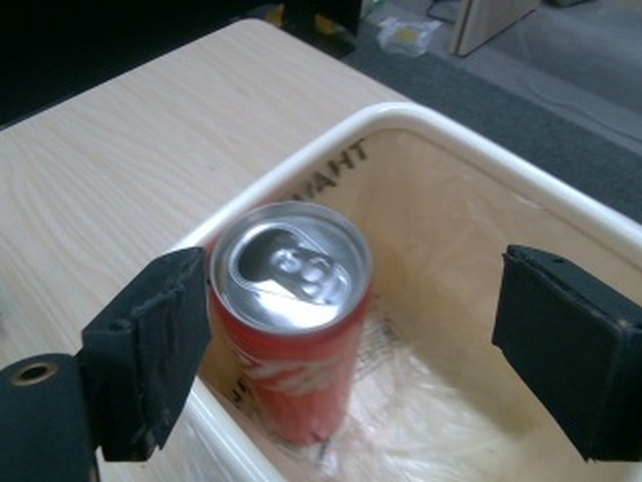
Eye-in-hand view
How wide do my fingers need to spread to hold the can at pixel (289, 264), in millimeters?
about 46 millimeters
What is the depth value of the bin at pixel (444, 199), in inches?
about 8.6 inches
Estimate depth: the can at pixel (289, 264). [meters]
about 0.151 meters
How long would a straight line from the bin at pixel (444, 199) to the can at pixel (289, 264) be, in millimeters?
about 105 millimeters
